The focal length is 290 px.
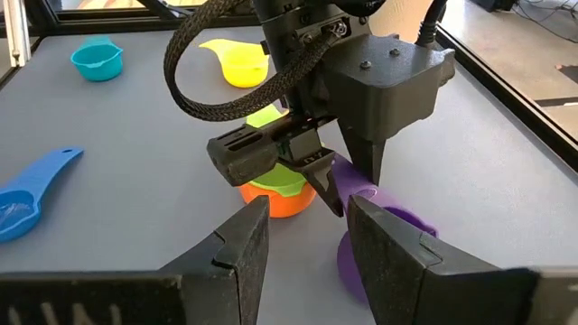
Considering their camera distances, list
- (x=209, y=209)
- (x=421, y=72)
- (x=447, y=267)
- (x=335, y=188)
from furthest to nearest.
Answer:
(x=209, y=209), (x=335, y=188), (x=421, y=72), (x=447, y=267)

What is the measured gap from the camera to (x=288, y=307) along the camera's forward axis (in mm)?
229

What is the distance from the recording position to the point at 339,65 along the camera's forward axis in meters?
0.161

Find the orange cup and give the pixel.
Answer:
(274, 199)

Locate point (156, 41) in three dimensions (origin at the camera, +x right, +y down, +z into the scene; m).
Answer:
(-0.250, -0.237, 0.561)

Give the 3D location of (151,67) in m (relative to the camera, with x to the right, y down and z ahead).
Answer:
(-0.229, -0.166, 0.495)

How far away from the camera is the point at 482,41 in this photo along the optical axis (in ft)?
10.253

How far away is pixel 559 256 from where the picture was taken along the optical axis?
0.852ft

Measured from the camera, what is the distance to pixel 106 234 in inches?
10.87

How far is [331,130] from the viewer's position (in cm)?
38.8

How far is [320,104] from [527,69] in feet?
11.484

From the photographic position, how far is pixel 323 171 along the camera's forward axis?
0.704 ft

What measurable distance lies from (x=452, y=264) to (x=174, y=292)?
5.5cm

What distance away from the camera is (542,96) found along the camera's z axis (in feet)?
8.041

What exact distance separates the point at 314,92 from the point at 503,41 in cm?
394.5

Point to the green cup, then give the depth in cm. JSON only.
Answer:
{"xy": [275, 181], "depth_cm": 24.1}

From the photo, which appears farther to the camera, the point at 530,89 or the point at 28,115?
the point at 530,89

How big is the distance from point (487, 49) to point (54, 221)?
3.749 m

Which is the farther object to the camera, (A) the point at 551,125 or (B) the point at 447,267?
(A) the point at 551,125
